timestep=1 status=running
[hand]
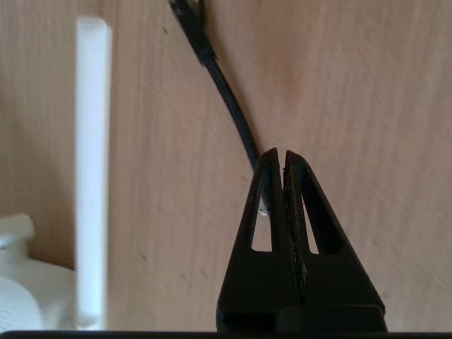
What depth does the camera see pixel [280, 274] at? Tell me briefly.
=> About 7.5 cm.
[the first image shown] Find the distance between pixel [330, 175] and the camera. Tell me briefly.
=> That's 13.7 cm.
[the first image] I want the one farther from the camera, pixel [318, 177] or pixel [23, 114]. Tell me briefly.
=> The farther one is pixel [23, 114].
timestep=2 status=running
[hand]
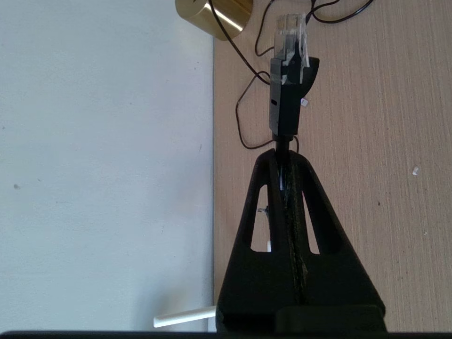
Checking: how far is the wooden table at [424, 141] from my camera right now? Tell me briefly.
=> Estimated at 37.8 cm.
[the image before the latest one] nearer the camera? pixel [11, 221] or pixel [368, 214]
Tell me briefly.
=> Should be pixel [368, 214].
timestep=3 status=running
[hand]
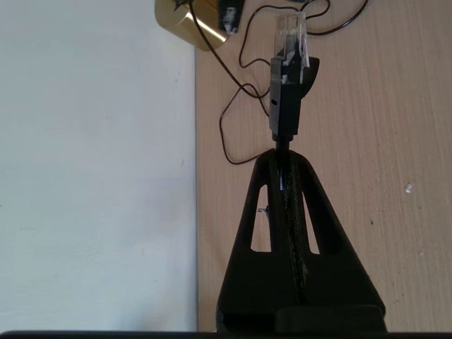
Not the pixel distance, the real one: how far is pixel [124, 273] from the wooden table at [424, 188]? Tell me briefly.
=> Around 44.5 cm, point to point.
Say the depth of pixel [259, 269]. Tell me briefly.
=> Estimated at 7.8 cm.
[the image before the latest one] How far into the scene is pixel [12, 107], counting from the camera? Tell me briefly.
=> 42.3 cm, roughly.
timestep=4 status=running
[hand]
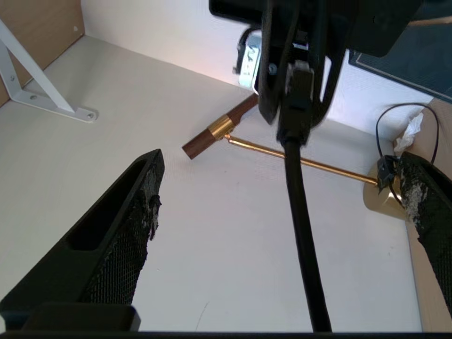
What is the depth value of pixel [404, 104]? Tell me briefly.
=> Depth: 71.4 cm.
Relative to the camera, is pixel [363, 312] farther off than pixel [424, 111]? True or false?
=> False.
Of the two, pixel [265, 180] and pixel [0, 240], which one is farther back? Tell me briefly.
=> That would be pixel [265, 180].
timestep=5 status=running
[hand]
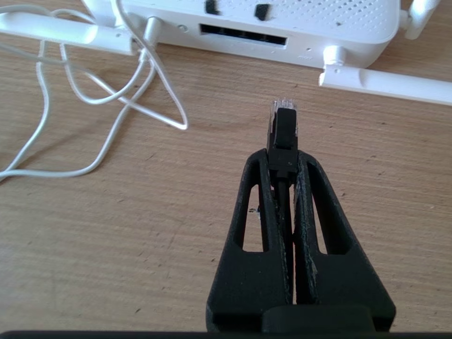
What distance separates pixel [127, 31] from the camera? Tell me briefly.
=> Depth: 20.0 cm.
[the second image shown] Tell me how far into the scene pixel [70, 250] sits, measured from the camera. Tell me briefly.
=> Maybe 44.7 cm.
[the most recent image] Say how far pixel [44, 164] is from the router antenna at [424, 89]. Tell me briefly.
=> I'd say 24.7 cm.
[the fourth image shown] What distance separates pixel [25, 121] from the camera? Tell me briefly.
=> 64.4 cm or so.
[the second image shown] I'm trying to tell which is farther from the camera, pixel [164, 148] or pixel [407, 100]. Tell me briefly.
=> My answer is pixel [164, 148].
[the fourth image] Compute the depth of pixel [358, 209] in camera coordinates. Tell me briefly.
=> Looks like 65.6 cm.
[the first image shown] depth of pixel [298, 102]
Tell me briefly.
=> The depth is 13.5 cm.
